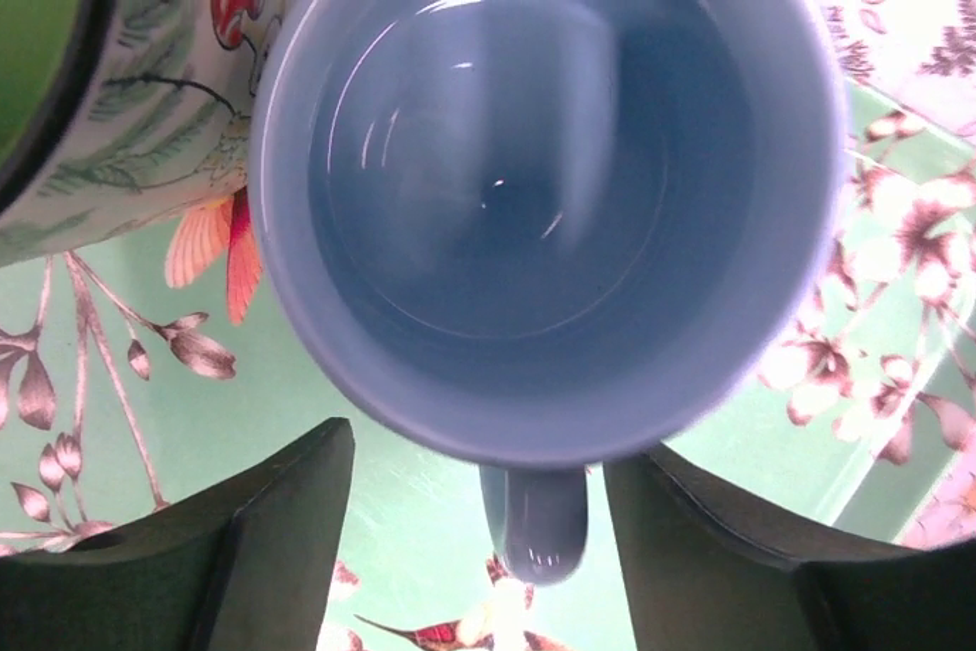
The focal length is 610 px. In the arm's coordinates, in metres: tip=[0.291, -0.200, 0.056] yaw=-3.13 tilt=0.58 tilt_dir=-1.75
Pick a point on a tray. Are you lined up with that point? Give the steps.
Tray: at (87, 386)
Where the gripper would land: (480, 423)
Offset right in the picture: about -0.112 m
Offset up in the picture: about -0.003 m
Picture right, in the arm's axes = (cos(yaw), sin(yaw)) = (cos(-3.13), sin(-3.13)) = (-1.000, -0.012)
Picture up, in the arm's axes = (-sin(yaw), cos(yaw)) = (0.012, -1.000)
Move = offset right * picture right + offset up * picture up = -0.112 * (-1.000, -0.012) + (-0.003) * (0.012, -1.000) = (0.112, 0.004) m
Target = tip + move = (0.291, -0.200) + (0.112, 0.004) = (0.403, -0.196) m
Length of the move = sqrt(0.112^2 + 0.004^2) = 0.112 m
Lined up (within 0.02 m)? 0.112 >= 0.02, so no
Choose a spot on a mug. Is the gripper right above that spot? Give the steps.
Mug: at (546, 170)
Where the gripper would land: (480, 423)
Offset right in the picture: about 0.023 m
Offset up in the picture: about 0.058 m
Picture right, in the arm's axes = (cos(yaw), sin(yaw)) = (cos(-3.13), sin(-3.13)) = (-1.000, -0.012)
Picture up, in the arm's axes = (-sin(yaw), cos(yaw)) = (0.012, -1.000)
Move = offset right * picture right + offset up * picture up = 0.023 * (-1.000, -0.012) + 0.058 * (0.012, -1.000) = (-0.022, -0.058) m
Target = tip + move = (0.291, -0.200) + (-0.022, -0.058) = (0.269, -0.258) m
Length of the move = sqrt((-0.022)^2 + (-0.058)^2) = 0.062 m
Lined up (within 0.02 m)? 0.062 >= 0.02, so no
